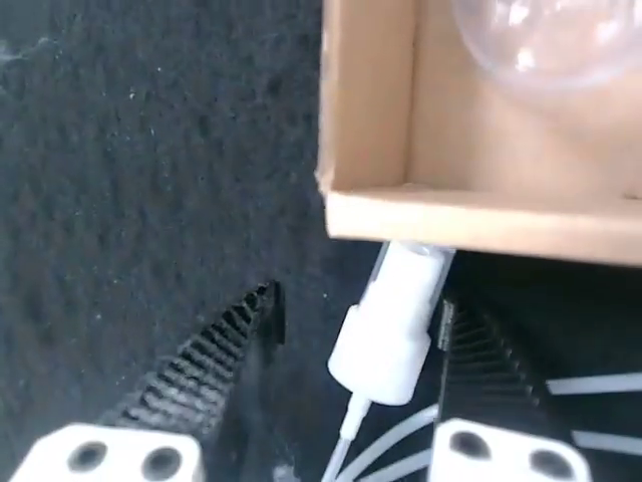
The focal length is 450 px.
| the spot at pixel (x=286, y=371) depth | 150 mm. |
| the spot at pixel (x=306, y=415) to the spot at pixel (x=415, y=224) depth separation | 59 mm. |
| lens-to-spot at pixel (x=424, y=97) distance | 127 mm. |
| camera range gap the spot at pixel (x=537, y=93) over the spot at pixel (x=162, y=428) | 29 mm. |
